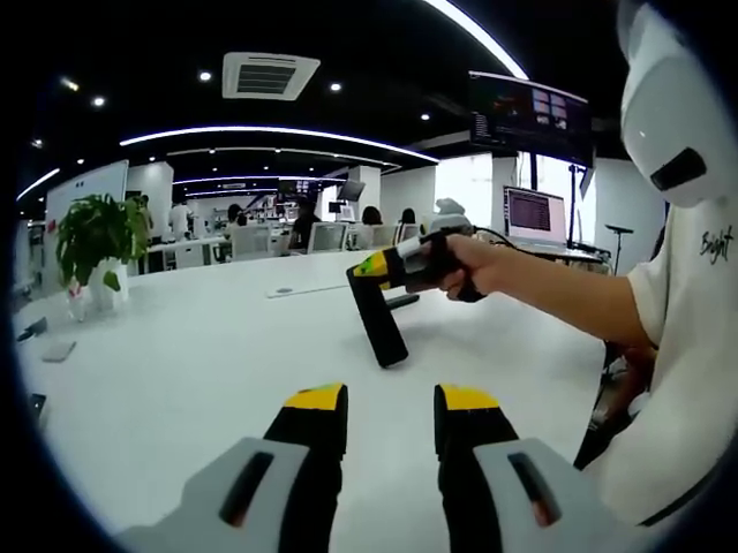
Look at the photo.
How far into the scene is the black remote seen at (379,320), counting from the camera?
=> About 0.30 m.
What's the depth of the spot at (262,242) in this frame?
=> About 2.42 m from the camera.
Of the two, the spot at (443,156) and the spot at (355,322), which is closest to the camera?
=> That would be the spot at (355,322).
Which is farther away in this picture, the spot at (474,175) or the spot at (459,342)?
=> The spot at (474,175), by depth.
